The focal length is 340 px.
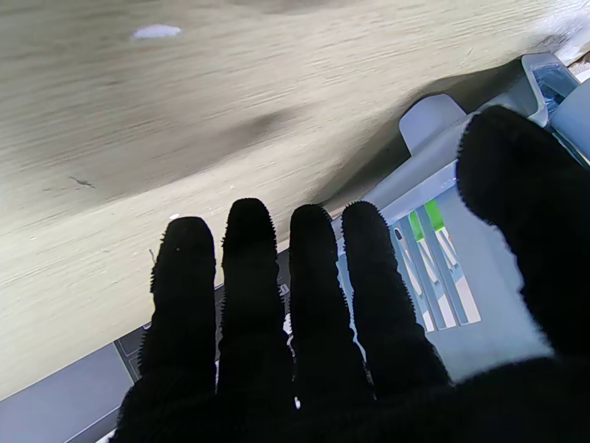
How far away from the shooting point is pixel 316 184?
311 millimetres

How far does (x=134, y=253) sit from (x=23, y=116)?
0.145m

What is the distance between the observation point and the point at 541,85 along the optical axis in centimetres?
30.5

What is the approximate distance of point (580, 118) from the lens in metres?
0.265

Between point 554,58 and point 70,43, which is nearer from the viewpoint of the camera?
point 70,43

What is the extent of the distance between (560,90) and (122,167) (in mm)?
383

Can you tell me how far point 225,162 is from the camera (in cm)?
17.6

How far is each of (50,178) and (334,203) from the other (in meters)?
0.356

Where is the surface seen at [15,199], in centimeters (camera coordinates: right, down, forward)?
(-9.6, -0.7, 11.8)

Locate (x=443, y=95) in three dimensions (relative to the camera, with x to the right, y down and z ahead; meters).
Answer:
(0.115, -0.098, 0.254)

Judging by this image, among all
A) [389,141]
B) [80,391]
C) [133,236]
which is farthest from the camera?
[80,391]

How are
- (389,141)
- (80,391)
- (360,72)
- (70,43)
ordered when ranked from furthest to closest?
(80,391), (389,141), (360,72), (70,43)

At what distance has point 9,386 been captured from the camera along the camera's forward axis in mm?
389

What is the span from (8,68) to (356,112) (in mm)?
170

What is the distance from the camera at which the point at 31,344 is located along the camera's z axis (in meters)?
0.286

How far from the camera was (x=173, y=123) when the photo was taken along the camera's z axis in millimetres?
125

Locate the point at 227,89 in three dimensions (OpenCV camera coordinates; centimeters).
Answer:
(-2.5, -4.8, 12.4)

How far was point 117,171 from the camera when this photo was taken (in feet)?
0.441

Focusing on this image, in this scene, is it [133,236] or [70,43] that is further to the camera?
[133,236]

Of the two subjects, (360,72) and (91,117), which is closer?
(91,117)

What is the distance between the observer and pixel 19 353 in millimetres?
293

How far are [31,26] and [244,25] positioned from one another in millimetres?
53

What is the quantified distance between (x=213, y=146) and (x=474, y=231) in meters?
0.173
